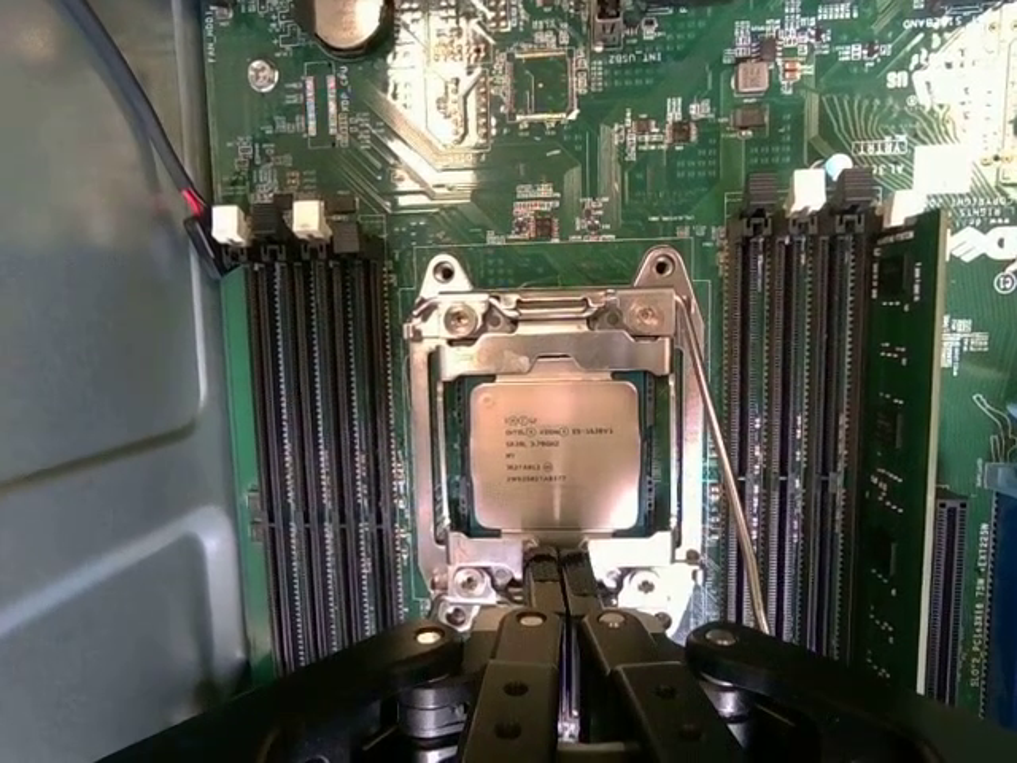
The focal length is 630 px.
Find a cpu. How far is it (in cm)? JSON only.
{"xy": [552, 455], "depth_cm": 15.9}
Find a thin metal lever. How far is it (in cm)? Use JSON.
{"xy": [733, 498], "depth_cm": 16.1}
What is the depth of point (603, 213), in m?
0.16
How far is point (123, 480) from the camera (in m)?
0.14
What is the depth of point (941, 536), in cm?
15.0
